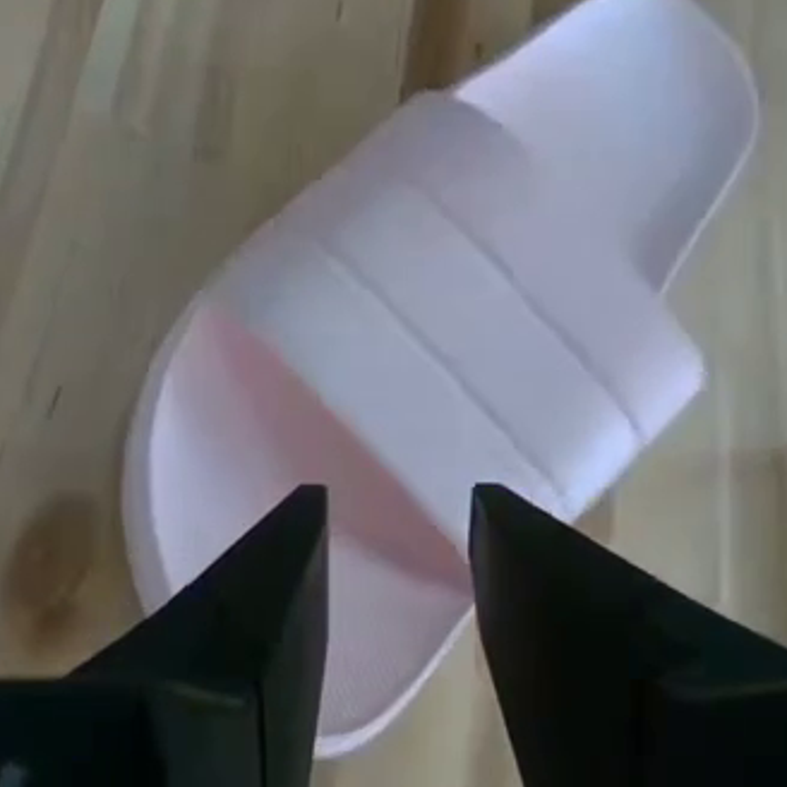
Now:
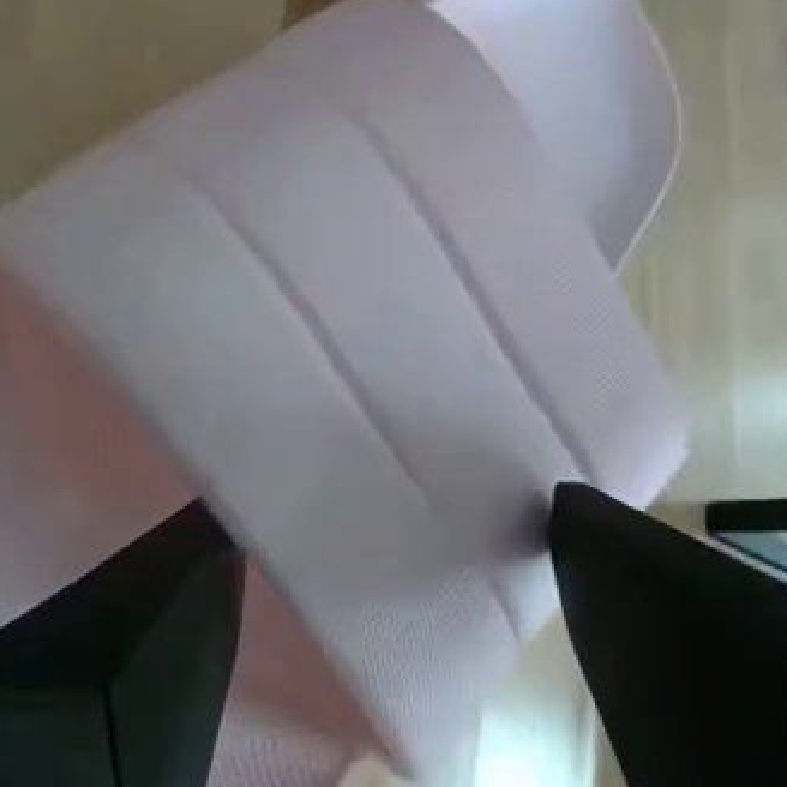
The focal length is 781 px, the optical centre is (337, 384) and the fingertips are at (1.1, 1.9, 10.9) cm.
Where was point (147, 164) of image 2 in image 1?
[296, 236]
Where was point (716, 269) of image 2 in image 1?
out of view
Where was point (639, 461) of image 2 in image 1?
[656, 380]
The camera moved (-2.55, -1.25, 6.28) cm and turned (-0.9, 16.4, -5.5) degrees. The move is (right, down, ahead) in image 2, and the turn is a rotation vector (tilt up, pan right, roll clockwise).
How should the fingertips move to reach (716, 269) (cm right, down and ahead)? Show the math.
In image 1: out of view, so can't triangulate
Estimated depth ≈ 29.8 cm
Right of the camera = (x - centre x) * depth / focal length = (716 - 337) * 29.8 / 781 = 14.5 cm
Down from the camera = (y - centre y) * depth / focal length = (269 - 384) * 29.8 / 781 = -4.4 cm
Offset = (right, down, depth) - fingertips = (14.5, -4.4, 29.8) - (1.1, 1.9, 10.9) = (13.4, -6.3, 18.9) cm
Between the fingers? no
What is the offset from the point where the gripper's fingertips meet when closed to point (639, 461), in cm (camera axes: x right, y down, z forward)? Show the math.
In image 1: (656, 380)
Lens distortion: small
Without the rotation = (656, 380) rotated by (0.9, -16.4, 5.5) degrees = (416, 387)
Parallax in x = 416 - 639 = -223 px
Pixels from centre = 416 - 337 = 79 px
Depth = (focal length * move right - pixels from centre * move ahead) / parallax = (781 * (-2.55) - 79 * 6.28) / (-223) = (-1991.55 - 496.12) / (-223) = -2487.67 / (-223) = 11.2 cm
Right of the camera = (x - centre x) * depth / focal length = (639 - 337) * 11.2 / 781 = 4.3 cm
Down from the camera = (y - centre y) * depth / focal length = (461 - 384) * 11.2 / 781 = 1.1 cm
Offset = (right, down, depth) - fingertips = (4.3, 1.1, 11.2) - (1.1, 1.9, 10.9) = (3.2, -0.8, 0.3) cm
Between the fingers? maybe
